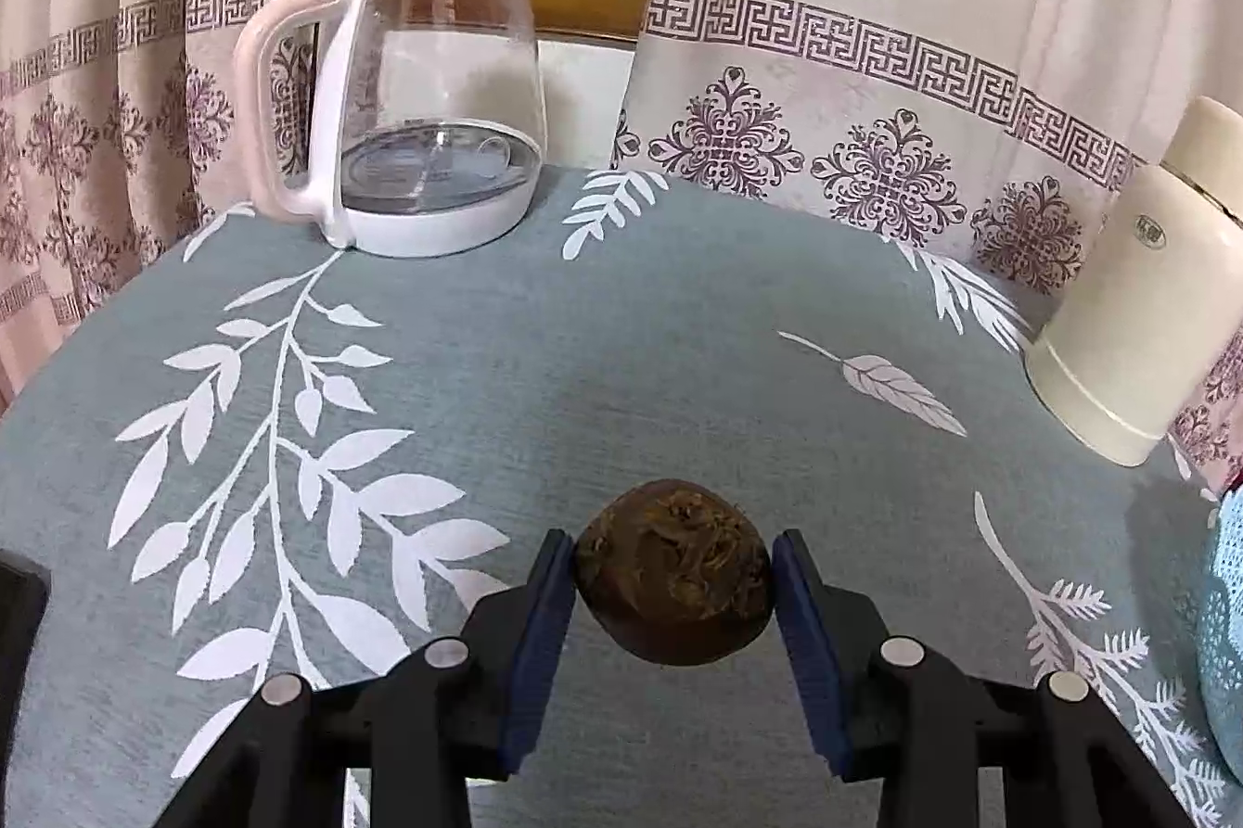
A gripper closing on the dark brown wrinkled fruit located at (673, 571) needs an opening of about 3.8 cm.
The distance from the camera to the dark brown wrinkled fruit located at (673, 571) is 10.6 cm.
